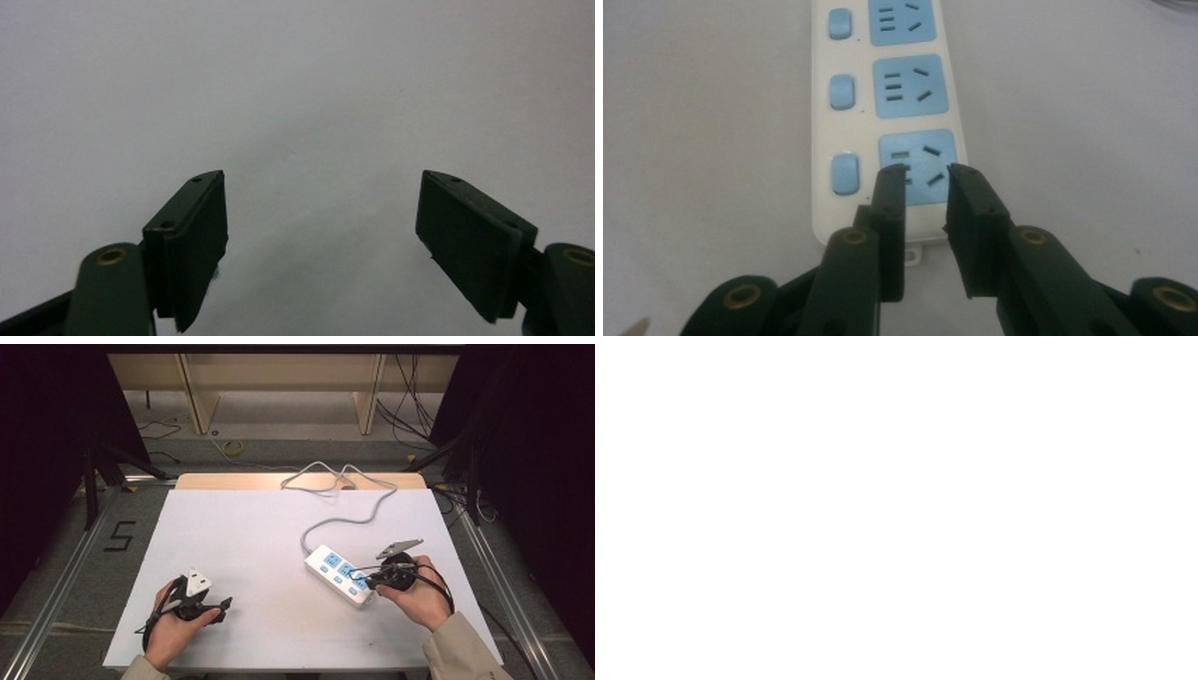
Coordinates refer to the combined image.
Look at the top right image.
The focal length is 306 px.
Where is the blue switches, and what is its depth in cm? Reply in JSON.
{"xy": [841, 171], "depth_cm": 13.7}
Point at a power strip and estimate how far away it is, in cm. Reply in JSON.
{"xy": [884, 119], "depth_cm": 14.4}
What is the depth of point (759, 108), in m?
0.18
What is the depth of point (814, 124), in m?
0.15
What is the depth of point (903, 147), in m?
0.14
